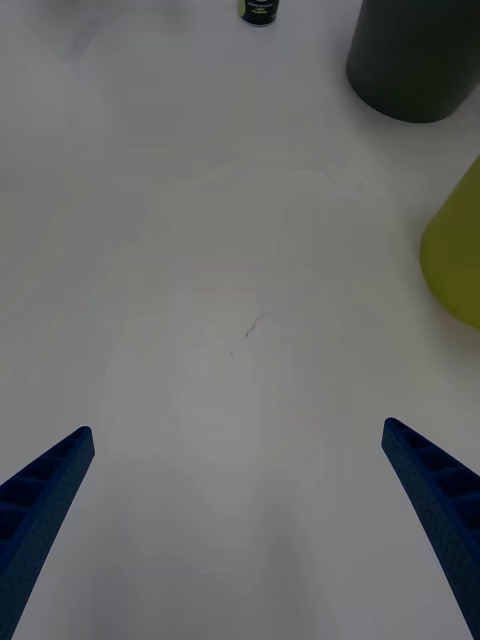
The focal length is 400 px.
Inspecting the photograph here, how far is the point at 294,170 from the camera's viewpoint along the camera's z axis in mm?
438

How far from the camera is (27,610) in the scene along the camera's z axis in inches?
10.12

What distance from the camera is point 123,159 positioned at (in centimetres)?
41.1

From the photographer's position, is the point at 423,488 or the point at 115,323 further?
the point at 115,323

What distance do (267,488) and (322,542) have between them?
0.06m

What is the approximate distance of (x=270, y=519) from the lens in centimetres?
29.8

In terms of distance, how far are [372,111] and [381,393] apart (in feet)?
1.20

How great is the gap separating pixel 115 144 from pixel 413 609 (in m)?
0.50

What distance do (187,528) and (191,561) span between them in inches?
0.86

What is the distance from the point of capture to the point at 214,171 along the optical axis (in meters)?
0.42

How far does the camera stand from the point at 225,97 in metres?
0.47

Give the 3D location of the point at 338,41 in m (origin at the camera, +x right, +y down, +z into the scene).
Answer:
(0.143, -0.392, 0.540)

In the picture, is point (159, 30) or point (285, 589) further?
point (159, 30)

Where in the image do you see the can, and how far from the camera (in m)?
(259, 11), 0.512 m

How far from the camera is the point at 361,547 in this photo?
29.9 centimetres

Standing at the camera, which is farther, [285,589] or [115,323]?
[115,323]

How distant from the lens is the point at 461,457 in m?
0.34

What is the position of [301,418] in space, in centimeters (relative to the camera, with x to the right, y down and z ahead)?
(5.5, 8.0, 33.1)
